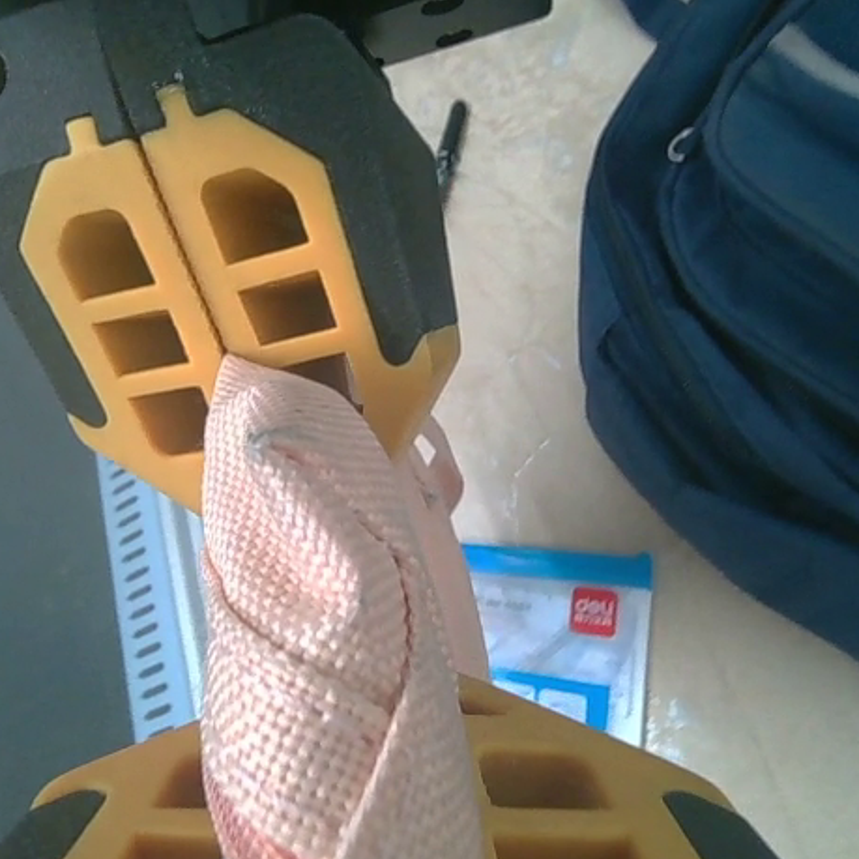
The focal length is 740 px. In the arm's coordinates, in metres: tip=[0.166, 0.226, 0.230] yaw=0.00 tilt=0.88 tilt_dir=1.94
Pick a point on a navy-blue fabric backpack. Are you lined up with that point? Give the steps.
Navy-blue fabric backpack: at (781, 315)
Where the gripper would land if lowered straight down: (384, 706)
Gap right in the image ≈ 0.073 m
Gap up in the image ≈ 0.121 m
Image right, in the arm's axes = (cos(yaw), sin(yaw)) = (cos(0.00), sin(0.00)) = (1.000, 0.000)
Image up, in the arm's axes = (-sin(yaw), cos(yaw)) = (0.000, 1.000)
Move = gap right × image right + gap up × image up = 0.073 × (1.000, 0.000) + 0.121 × (0.000, 1.000) = (0.073, 0.121) m
Target = tip + move = (0.166, 0.226) + (0.073, 0.121) = (0.239, 0.347) m
Length of the move = √(0.073² + 0.121²) = 0.141 m
Lined up (within 0.02 m)? 0.141 ≥ 0.02, so no
